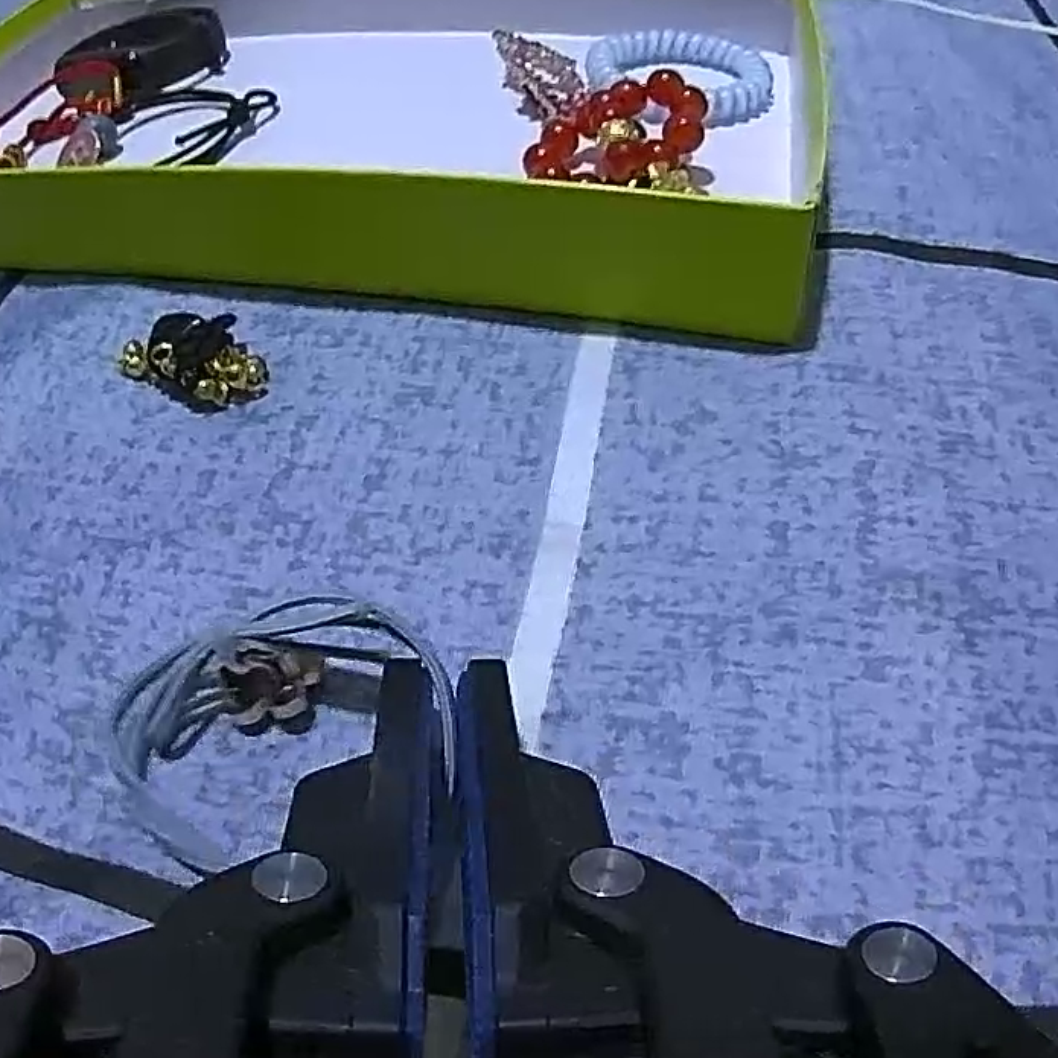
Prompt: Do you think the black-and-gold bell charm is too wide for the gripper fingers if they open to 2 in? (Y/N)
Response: N

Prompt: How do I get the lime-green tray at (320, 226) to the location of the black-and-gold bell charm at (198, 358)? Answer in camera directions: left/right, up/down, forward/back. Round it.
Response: 1 in to the left, then 1 in down, then 0 in back

